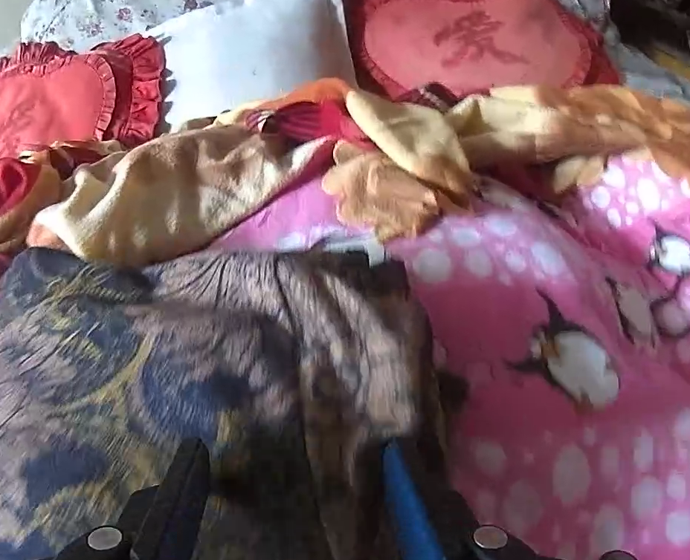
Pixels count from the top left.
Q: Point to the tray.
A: not visible
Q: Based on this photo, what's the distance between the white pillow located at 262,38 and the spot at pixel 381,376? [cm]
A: 58.4 centimetres
